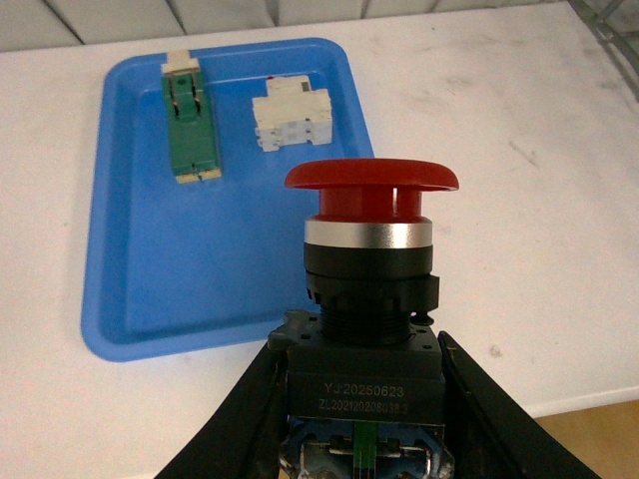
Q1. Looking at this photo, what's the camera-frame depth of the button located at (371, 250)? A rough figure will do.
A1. 8 centimetres.

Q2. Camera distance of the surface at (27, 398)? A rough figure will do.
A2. 31 centimetres.

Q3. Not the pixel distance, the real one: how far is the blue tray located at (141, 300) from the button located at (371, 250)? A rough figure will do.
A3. 32 centimetres.

